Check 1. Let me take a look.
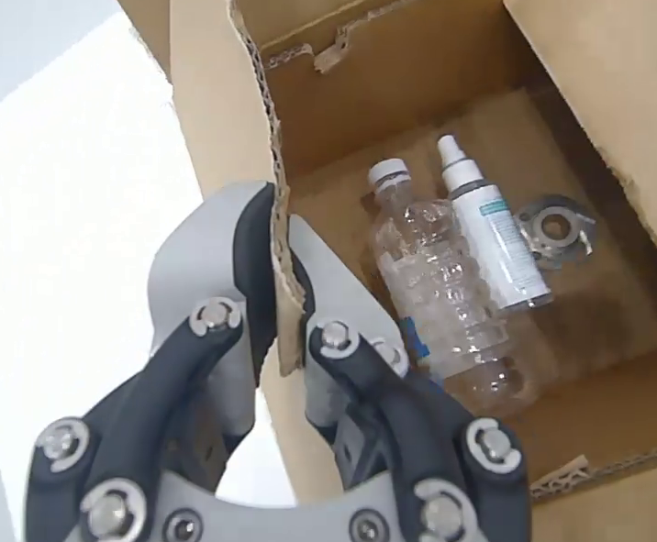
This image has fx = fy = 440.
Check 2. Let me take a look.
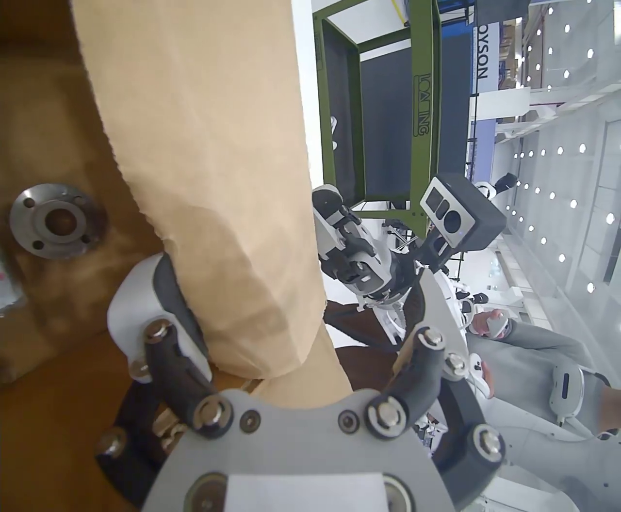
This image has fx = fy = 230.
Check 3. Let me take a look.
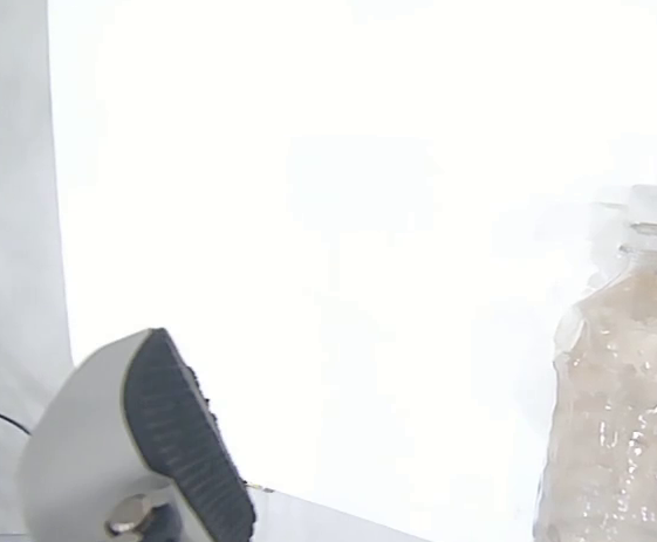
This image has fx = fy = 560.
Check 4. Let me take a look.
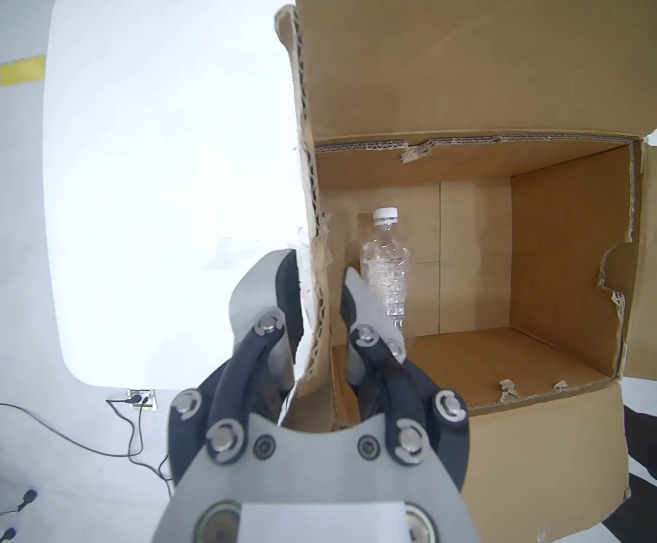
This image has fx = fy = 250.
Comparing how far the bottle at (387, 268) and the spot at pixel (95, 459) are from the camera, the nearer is the bottle at (387, 268).
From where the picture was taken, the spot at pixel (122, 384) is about 14.1 in away.
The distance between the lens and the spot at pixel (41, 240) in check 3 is 50.8 in.
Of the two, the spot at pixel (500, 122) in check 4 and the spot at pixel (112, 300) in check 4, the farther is the spot at pixel (112, 300) in check 4.
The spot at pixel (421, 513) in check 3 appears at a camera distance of 10.4 in.
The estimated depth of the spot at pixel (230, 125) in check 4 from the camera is 12.3 in.
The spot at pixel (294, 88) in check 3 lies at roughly 10.2 in from the camera.
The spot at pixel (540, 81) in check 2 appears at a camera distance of 157.5 in.
